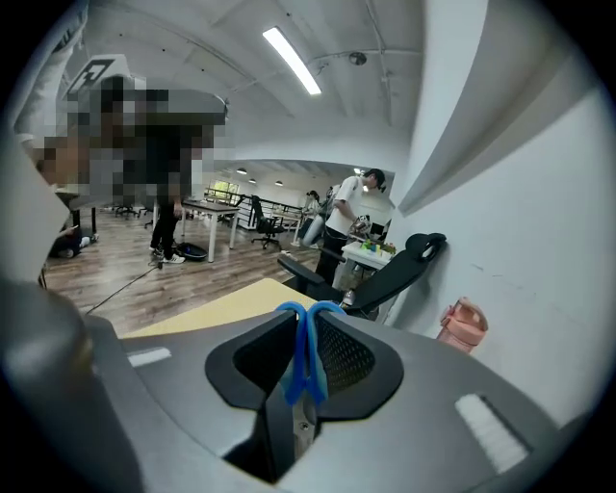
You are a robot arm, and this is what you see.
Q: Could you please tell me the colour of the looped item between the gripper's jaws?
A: The looped item between the jaws is blue.
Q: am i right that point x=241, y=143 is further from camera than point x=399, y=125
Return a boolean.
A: True
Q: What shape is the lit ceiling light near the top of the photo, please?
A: A long, thin rectangle
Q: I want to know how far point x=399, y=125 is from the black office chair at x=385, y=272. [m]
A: I'd say 2.84 meters.
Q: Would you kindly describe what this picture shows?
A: A fisheye view past a gripper shows a bright indoor workspace with a wood-look floor, tables, office chairs and a few people, one of them partly hidden by pixelation.
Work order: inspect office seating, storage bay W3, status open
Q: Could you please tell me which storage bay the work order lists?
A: Storage bay W3
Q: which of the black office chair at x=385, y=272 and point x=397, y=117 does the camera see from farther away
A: Point x=397, y=117 sits farther back.
